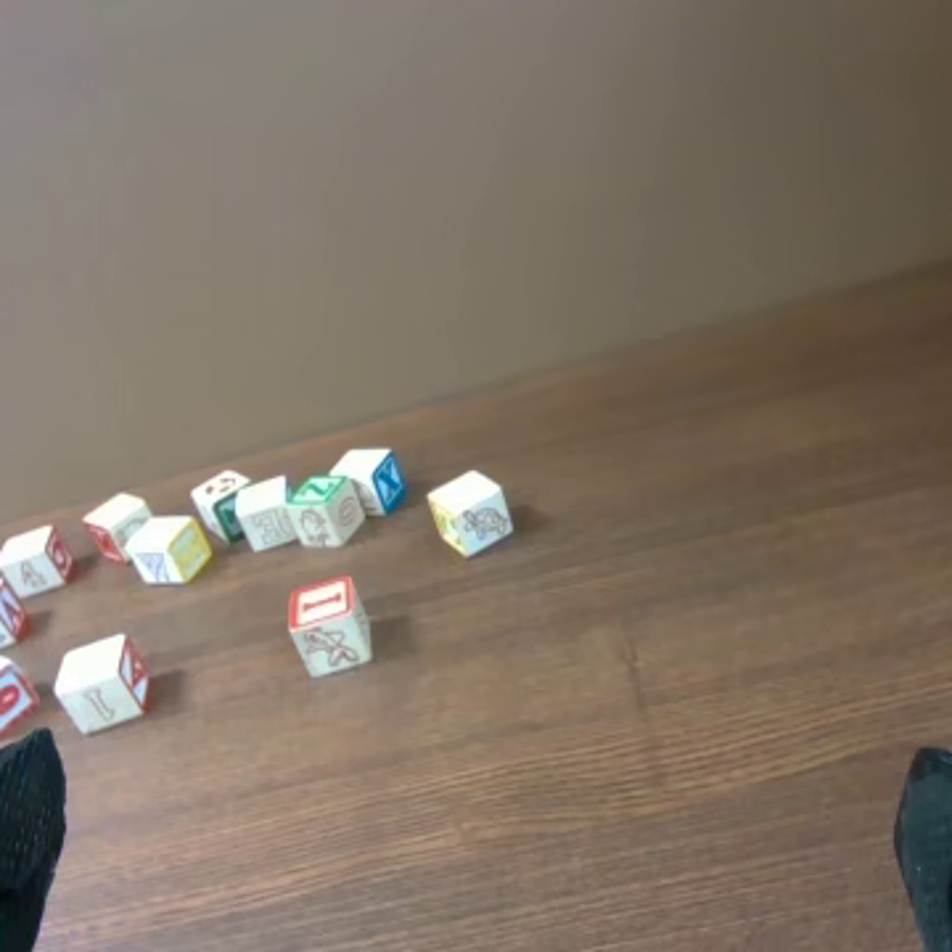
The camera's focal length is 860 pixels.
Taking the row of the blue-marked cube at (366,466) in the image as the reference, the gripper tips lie below it.
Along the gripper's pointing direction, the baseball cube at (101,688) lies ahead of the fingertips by 244 millimeters.
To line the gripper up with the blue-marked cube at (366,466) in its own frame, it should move 72 millimeters left and 135 millimeters down.
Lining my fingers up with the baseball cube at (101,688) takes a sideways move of 178 millimeters left.
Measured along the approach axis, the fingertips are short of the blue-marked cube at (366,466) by 391 millimeters.
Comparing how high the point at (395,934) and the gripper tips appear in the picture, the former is lower.
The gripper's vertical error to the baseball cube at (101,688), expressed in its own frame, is 182 millimeters down.
